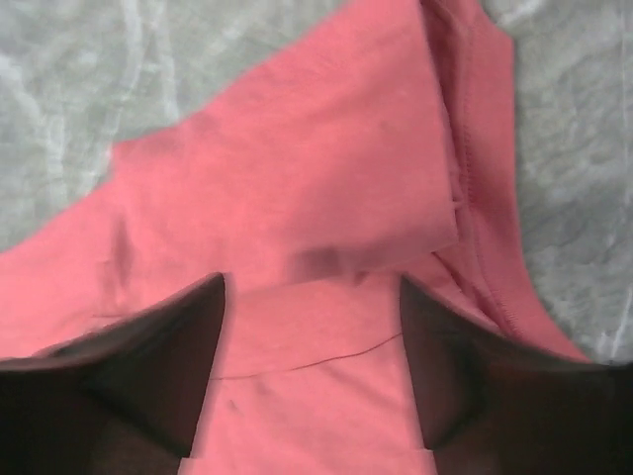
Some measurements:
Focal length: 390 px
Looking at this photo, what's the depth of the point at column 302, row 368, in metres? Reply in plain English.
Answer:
The point at column 302, row 368 sits 0.228 metres from the camera.
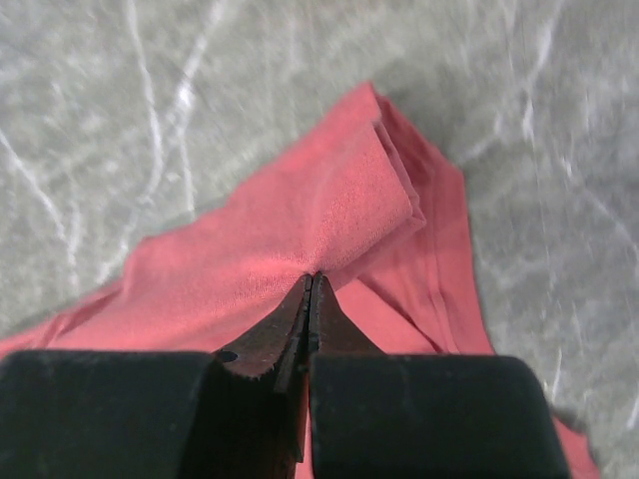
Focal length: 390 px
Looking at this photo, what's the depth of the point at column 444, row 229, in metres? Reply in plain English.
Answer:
The point at column 444, row 229 sits 0.231 metres from the camera.
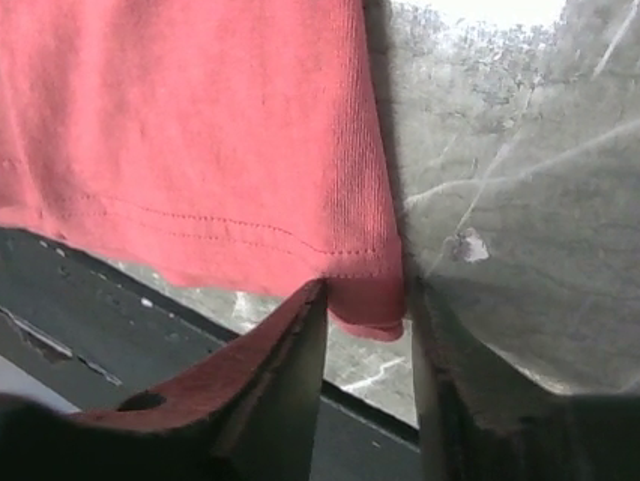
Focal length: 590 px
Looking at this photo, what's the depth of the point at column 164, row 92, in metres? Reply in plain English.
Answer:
The point at column 164, row 92 sits 0.163 metres from the camera.
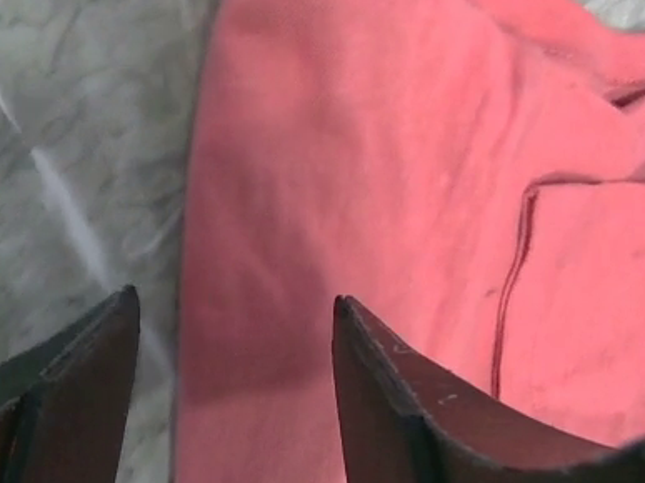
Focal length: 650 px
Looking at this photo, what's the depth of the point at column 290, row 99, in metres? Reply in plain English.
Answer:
The point at column 290, row 99 sits 0.150 metres from the camera.
